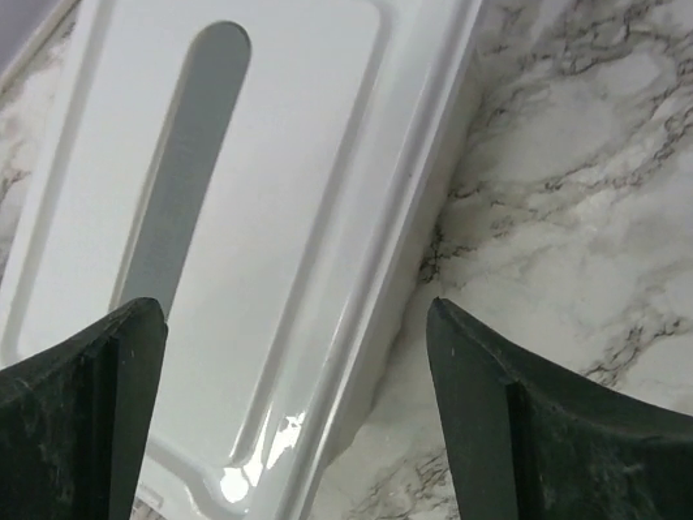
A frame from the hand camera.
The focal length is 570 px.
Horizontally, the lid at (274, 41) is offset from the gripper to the left.
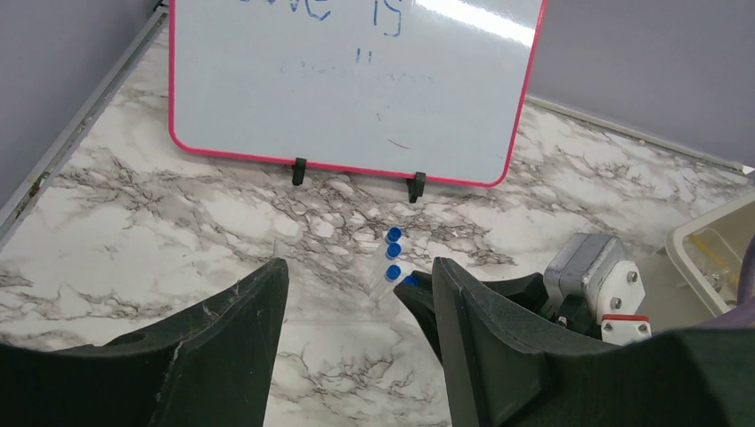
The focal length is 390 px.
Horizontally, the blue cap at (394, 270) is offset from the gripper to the right.
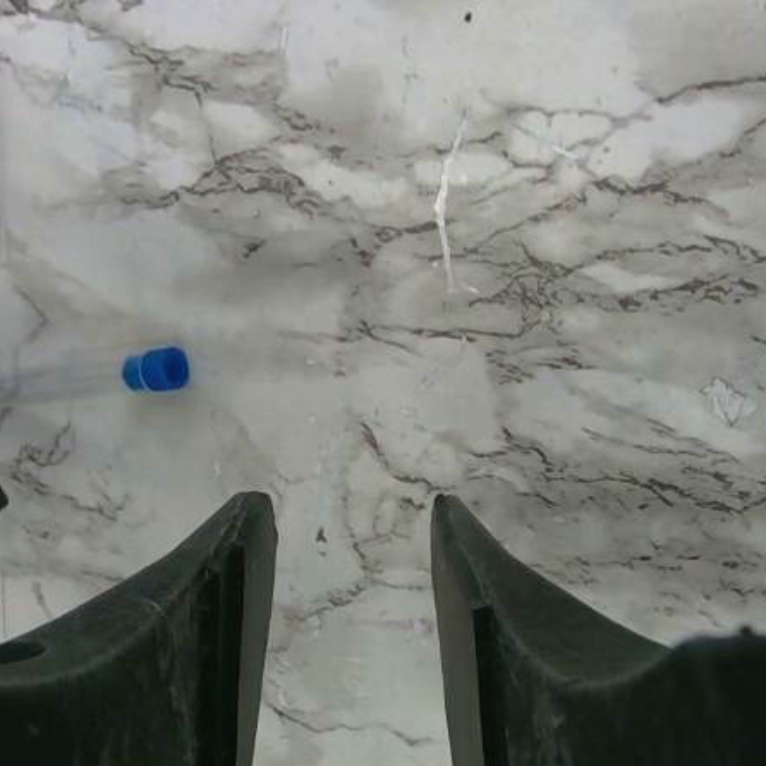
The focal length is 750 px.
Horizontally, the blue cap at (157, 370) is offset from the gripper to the left.
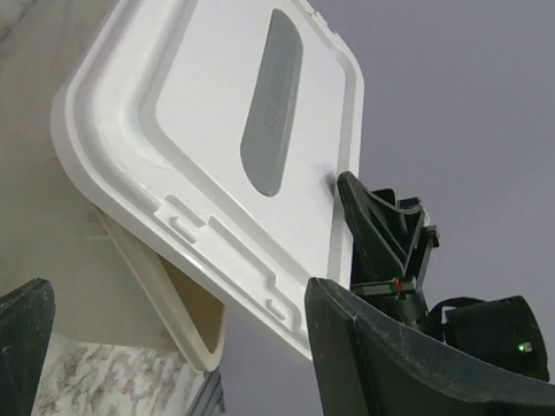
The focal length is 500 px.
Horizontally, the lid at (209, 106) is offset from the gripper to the right.
